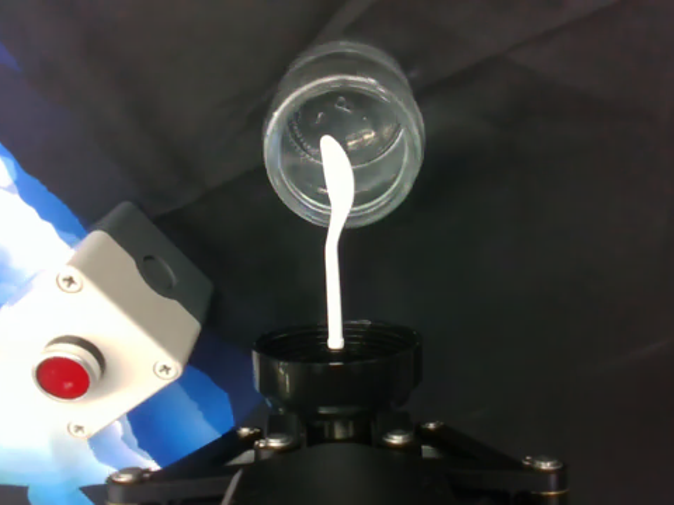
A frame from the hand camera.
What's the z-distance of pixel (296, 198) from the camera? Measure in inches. Roughly 10.0 in
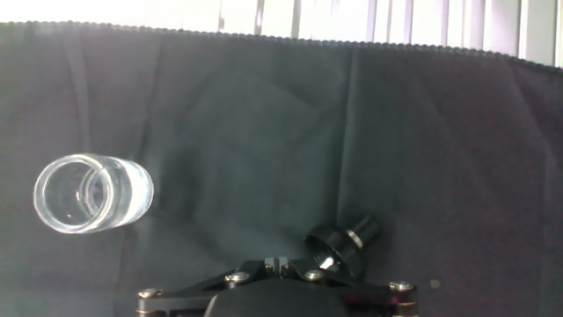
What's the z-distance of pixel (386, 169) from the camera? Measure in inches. Roughly 16.3 in
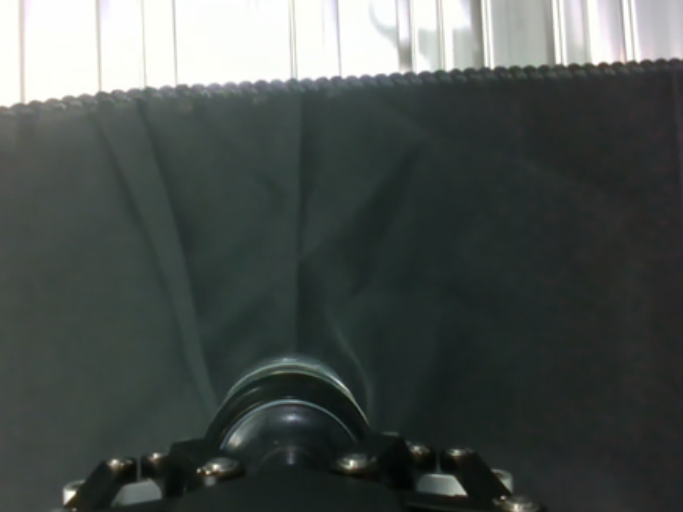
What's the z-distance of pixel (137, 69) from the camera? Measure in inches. Roughly 14.2 in
